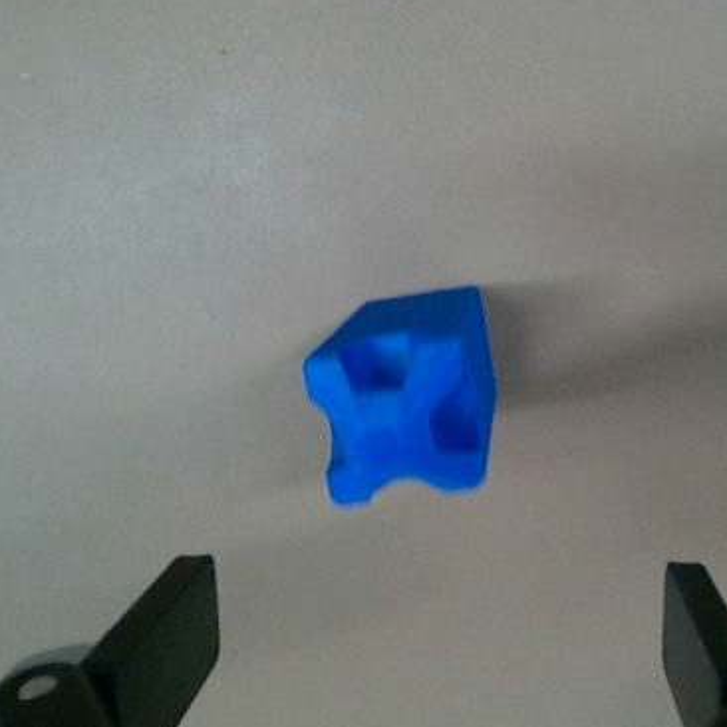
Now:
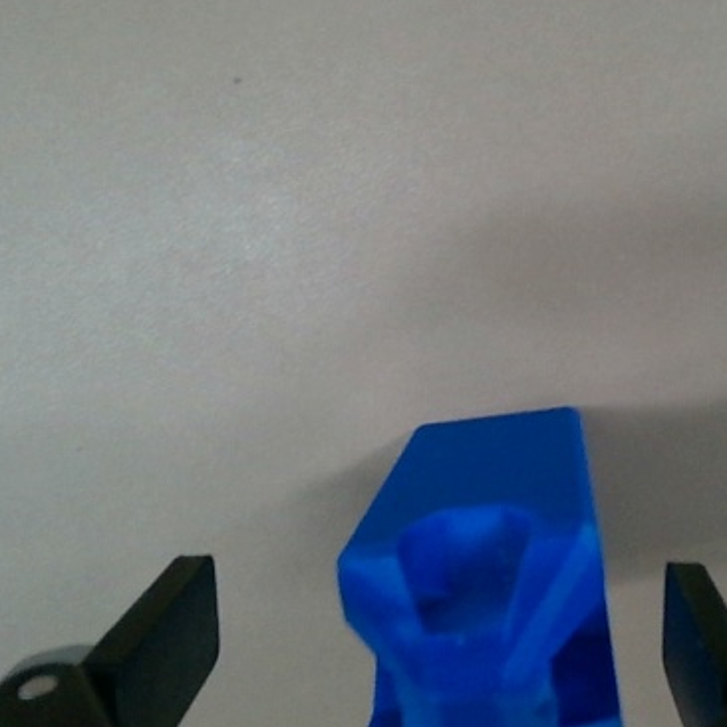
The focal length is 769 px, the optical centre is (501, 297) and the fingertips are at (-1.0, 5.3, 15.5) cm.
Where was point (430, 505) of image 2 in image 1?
[361, 334]
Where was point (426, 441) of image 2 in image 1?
[367, 309]
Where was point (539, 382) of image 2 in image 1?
[452, 269]
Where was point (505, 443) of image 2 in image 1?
[421, 306]
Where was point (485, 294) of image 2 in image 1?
[411, 207]
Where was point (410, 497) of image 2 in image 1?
[350, 333]
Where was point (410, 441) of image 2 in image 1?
[356, 312]
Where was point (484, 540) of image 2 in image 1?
[396, 354]
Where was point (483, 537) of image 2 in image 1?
[396, 352]
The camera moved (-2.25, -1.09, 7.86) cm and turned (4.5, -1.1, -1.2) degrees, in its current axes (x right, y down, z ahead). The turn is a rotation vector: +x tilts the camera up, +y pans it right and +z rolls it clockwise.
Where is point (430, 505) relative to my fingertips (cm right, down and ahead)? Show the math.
Match in image 1: (361, 334)
Lens distortion: small
Without the rotation = (361, 334) rotated by (-4.5, 1.1, 1.2) degrees = (374, 392)
Shift in y = 392 - 505 = -113 px
Pixels from centre = 392 - 297 = 95 px
Depth = (focal length × move down - pixels from centre × move ahead) / shift = (769 × (-1.09) - 95 × 7.86) / (-113) = (-838.21 - 746.7) / (-113) = -1584.91 / (-113) = 14.0 cm
Right of the camera = (x - centre x) × depth / focal length = (430 - 501) × 14.0 / 769 = -1.3 cm
Down from the camera = (y - centre y) × depth / focal length = (505 - 297) × 14.0 / 769 = 3.8 cm
Offset = (right, down, depth) - fingertips = (-1.3, 3.8, 14.0) - (-1.0, 5.3, 15.5) = (-0.3, -1.5, -1.5) cm
Would the fingertips close on that exact spot? maybe
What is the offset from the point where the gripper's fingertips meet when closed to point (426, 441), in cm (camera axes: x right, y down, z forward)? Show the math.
Match in image 1: (367, 309)
Lens distortion: small
Without the rotation = (367, 309) rotated by (-4.5, 1.1, 1.2) degrees = (381, 367)
Shift in y = 367 - 441 = -74 px
Pixels from centre = 367 - 297 = 70 px
Depth = (focal length × move down - pixels from centre × move ahead) / shift = (769 × (-1.09) - 70 × 7.86) / (-74) = (-838.21 - 550.2) / (-74) = -1388.41 / (-74) = 18.8 cm
Right of the camera = (x - centre x) × depth / focal length = (426 - 501) × 18.8 / 769 = -1.8 cm
Down from the camera = (y - centre y) × depth / focal length = (441 - 297) × 18.8 / 769 = 3.5 cm
Offset = (right, down, depth) - fingertips = (-1.8, 3.5, 18.8) - (-1.0, 5.3, 15.5) = (-0.8, -1.8, 3.3) cm
Would the fingertips close on that exact spot? no
